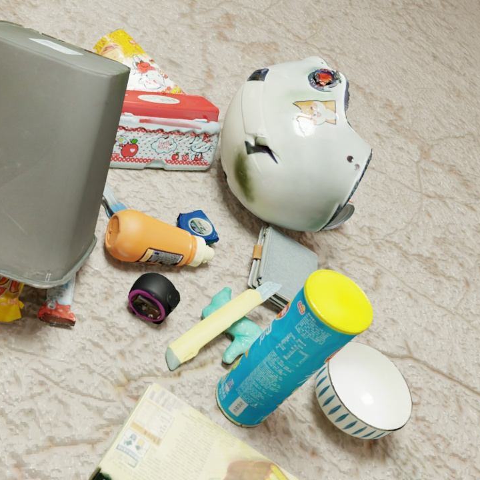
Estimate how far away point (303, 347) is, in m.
0.610
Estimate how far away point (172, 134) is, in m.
0.883
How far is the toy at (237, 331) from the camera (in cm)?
76.5
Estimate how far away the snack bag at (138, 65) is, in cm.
101.7
